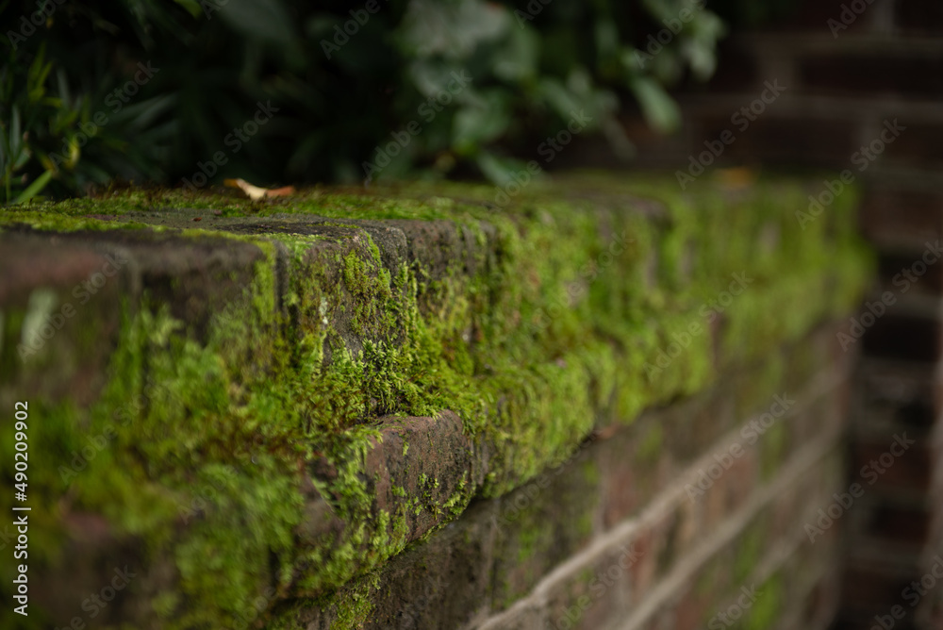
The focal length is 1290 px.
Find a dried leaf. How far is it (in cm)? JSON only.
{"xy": [257, 190], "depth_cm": 84.4}
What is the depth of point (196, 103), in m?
0.955
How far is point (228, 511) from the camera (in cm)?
66.7
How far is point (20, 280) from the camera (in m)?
0.631
